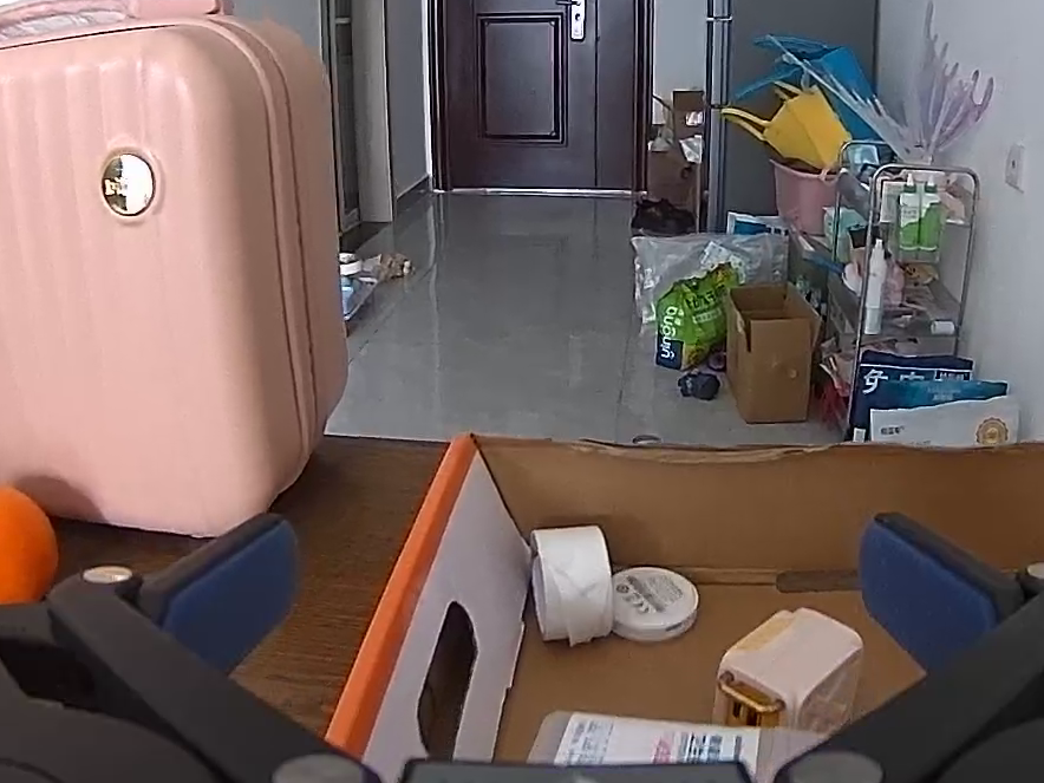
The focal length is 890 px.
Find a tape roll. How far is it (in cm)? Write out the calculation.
Location: (569, 559)
Endpoints: (533, 588), (611, 582)
Size in pixels = √((611 − 533)² + (588 − 582)²) = 78 px
Real size ≈ 2.9 cm
Distance from the camera = focal length × real size ÷ size in pixels = 890 × 2.9 ÷ 78 = 33.1 cm
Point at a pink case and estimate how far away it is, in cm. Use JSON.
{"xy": [149, 366], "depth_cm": 34.4}
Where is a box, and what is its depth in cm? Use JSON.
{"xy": [772, 324], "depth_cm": 212.0}
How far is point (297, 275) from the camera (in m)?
0.389
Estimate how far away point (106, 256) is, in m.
0.328
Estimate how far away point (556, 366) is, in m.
2.568
